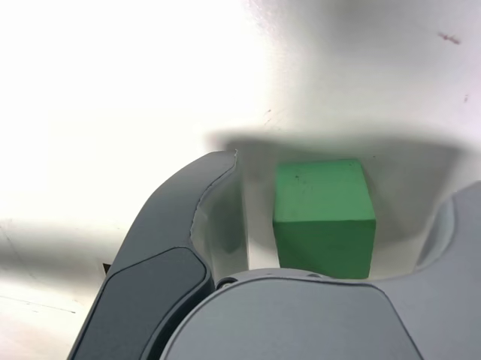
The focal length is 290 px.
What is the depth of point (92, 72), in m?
0.133
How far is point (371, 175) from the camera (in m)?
0.144
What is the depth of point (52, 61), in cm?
13.2
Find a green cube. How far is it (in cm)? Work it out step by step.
Position in the image: (325, 217)
Edges: (273, 219), (375, 219)
Apparent size = 375 - 273 = 102 px
True size ≈ 3.8 cm
Distance = focal length * true size / apparent size = 290 * 3.8 / 102 = 10.8 cm
